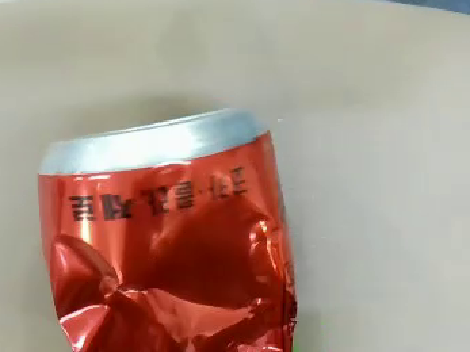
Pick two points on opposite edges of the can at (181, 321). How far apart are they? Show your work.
True span ≈ 5.2 cm
Edge pixels: (68, 340), (294, 303)
Apparent span = √((294 − 68)² + (340 − 303)²) = 229 px
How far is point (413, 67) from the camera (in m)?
0.139
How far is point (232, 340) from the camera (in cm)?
10.5
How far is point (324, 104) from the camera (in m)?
0.141
